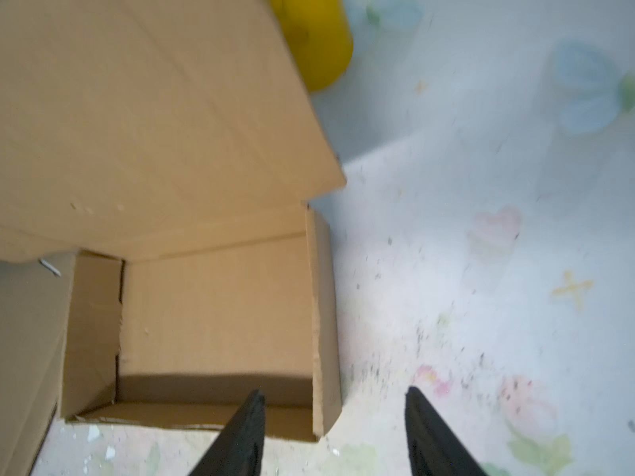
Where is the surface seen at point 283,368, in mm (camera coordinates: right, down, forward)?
(-32, 118, 256)

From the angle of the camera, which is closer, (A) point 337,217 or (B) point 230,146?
(B) point 230,146

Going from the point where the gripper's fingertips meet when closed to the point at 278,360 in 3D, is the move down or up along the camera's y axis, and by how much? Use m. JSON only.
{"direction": "down", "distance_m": 0.058}

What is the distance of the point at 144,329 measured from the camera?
32.7 centimetres

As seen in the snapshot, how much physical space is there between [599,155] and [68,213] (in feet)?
1.41

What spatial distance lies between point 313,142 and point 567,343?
0.741 feet

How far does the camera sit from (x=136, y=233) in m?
0.28

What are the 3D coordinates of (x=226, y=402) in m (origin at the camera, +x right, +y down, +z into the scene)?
(-0.092, 0.156, 0.270)

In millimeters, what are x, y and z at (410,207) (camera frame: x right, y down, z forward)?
(87, -26, 247)

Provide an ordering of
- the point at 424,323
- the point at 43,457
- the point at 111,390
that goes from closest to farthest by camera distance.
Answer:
the point at 424,323, the point at 111,390, the point at 43,457

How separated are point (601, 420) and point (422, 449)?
0.21 metres

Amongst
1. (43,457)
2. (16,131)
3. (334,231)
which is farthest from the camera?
(43,457)

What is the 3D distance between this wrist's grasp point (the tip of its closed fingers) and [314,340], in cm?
10.7

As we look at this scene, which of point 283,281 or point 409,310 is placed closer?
point 409,310

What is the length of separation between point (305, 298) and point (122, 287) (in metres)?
0.25

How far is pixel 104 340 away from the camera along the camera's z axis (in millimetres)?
320

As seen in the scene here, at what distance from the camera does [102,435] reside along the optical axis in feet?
1.04

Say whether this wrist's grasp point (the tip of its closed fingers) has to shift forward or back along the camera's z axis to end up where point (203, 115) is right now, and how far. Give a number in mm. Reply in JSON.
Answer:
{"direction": "forward", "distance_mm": 44}

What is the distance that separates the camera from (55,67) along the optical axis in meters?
0.11

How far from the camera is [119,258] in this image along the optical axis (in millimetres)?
347

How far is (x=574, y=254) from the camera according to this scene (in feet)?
0.65

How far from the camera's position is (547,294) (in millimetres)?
197

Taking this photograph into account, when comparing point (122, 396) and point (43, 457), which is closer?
point (122, 396)

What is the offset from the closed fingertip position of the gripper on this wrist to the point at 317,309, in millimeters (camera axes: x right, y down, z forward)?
(-3, -2, 113)

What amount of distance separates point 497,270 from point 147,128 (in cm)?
25.5

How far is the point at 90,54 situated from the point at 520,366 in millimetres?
298

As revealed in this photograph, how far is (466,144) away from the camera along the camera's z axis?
0.795 ft
